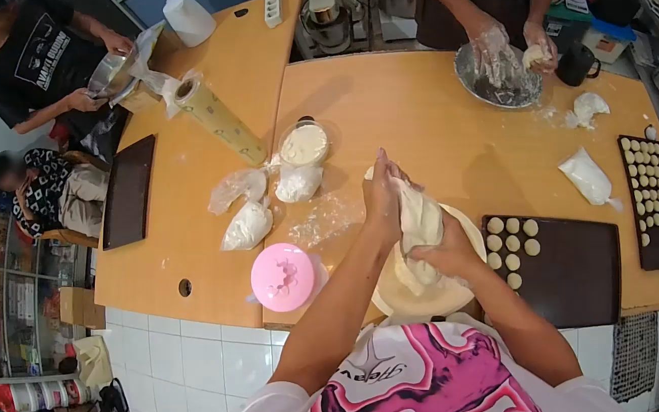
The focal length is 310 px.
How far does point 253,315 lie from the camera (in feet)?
2.198

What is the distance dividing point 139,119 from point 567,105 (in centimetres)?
140.4

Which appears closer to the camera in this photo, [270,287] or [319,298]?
[319,298]

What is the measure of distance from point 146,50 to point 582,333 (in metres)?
2.202

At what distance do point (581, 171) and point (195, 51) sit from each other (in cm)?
128.1

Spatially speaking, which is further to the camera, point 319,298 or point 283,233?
point 283,233

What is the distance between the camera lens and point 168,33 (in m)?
0.969

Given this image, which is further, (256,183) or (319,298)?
(256,183)

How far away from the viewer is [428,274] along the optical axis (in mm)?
400

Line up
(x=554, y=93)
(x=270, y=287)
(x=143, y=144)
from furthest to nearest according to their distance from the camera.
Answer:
(x=143, y=144) → (x=554, y=93) → (x=270, y=287)

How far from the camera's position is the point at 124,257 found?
2.540 feet

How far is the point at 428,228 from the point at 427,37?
2.133 feet

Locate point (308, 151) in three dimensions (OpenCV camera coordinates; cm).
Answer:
(-4.9, -12.7, 71.7)

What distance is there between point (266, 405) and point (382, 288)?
38.7 cm

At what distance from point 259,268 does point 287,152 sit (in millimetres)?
317

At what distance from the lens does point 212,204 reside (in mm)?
737

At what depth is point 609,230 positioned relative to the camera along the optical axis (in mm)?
488

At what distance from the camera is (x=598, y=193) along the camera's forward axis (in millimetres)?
511

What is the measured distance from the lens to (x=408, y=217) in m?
0.387

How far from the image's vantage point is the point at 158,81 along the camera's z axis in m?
0.907

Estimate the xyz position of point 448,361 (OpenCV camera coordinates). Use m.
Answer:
(0.141, 0.187, 0.320)

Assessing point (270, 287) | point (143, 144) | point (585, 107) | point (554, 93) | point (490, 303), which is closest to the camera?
point (490, 303)

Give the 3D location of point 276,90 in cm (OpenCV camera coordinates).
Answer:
(-15.6, -33.0, 83.2)
